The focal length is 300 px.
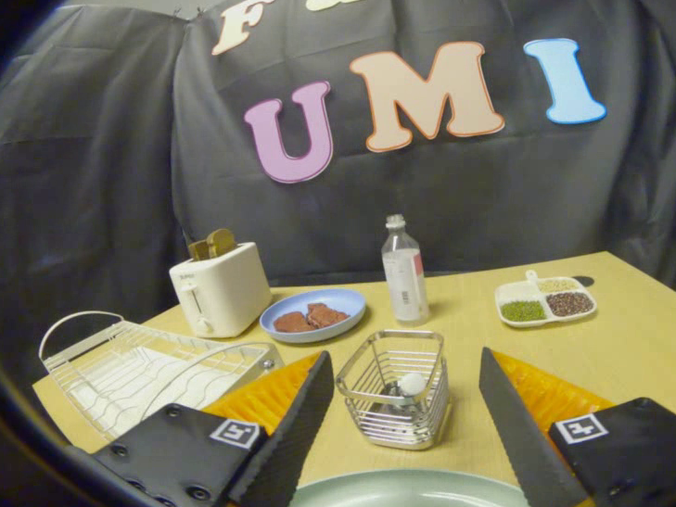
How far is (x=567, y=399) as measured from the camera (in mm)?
76

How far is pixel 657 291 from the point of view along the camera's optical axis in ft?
0.903

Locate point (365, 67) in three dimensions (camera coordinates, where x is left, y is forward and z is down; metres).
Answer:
(-0.043, 0.681, -0.578)

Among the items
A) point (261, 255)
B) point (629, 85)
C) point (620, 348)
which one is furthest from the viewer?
point (261, 255)

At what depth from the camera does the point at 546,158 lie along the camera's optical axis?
0.565 m

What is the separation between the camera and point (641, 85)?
14.12 inches

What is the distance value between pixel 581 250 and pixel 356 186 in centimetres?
61.6

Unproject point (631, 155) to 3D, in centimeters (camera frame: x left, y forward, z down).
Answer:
(-71.0, 44.9, -28.2)

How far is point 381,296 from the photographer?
622 millimetres

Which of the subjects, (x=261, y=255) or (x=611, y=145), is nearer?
(x=611, y=145)

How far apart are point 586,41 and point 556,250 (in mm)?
716

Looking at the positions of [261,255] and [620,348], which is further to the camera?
[261,255]

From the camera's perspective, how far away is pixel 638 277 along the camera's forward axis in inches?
13.49

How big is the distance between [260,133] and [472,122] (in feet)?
2.013

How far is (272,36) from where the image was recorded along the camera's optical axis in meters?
0.763

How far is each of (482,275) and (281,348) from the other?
17.10 inches

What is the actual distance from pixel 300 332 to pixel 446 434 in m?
0.314

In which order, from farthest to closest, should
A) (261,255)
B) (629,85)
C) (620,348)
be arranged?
(261,255), (629,85), (620,348)

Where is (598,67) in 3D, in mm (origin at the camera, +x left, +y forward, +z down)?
(-646, 418, -576)

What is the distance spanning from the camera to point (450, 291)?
55.9cm

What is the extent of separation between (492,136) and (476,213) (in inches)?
8.91

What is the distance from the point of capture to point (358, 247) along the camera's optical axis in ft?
2.713

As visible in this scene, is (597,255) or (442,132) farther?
(442,132)
